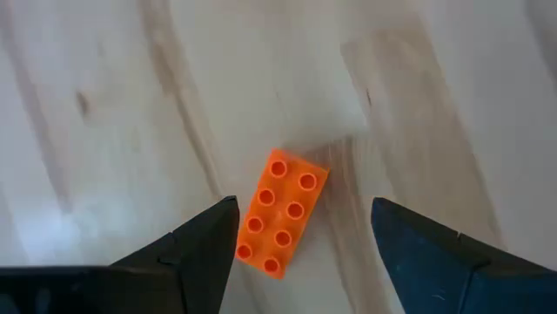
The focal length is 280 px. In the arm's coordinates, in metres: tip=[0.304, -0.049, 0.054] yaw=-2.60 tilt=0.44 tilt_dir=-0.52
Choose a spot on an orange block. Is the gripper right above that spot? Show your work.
Orange block: pixel (280, 214)
Where the gripper would land: (315, 199)
Gap right in the image ≈ -0.018 m
Gap up in the image ≈ -0.008 m
Image right, in the arm's axes = (cos(yaw), sin(yaw)) = (cos(-2.60), sin(-2.60)) = (-0.857, -0.516)
Image up, in the arm's axes = (-sin(yaw), cos(yaw)) = (0.516, -0.857)
Move = gap right * image right + gap up * image up = -0.018 * (-0.857, -0.516) + (-0.008) * (0.516, -0.857) = (0.011, 0.016) m
Goal = tip + move = (0.304, -0.049) + (0.011, 0.016) = (0.315, -0.033) m
Distance to move = sqrt(0.011^2 + 0.016^2) = 0.019 m
Lined up (within 0.02 m)? 0.019 < 0.02, so yes
